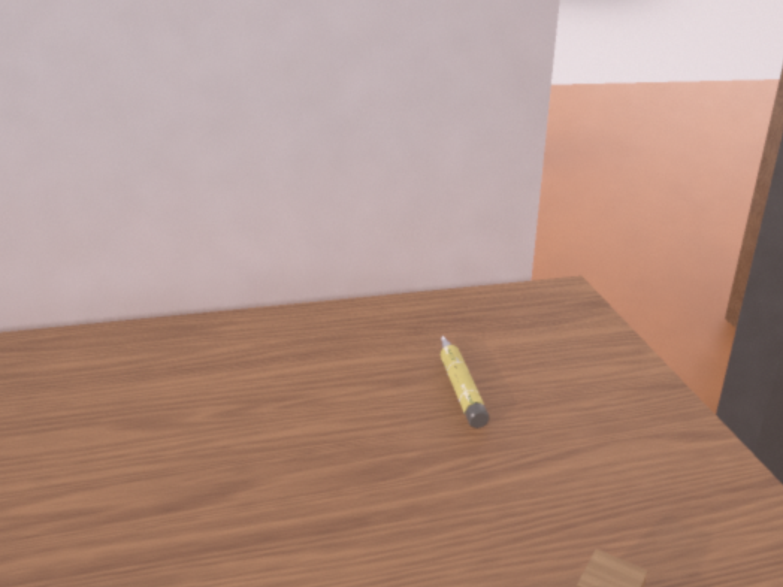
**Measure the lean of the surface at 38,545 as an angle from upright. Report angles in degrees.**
90

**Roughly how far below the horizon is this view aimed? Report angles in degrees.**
28

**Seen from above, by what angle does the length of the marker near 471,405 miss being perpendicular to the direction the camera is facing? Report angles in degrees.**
80

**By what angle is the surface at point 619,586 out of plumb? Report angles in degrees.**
90

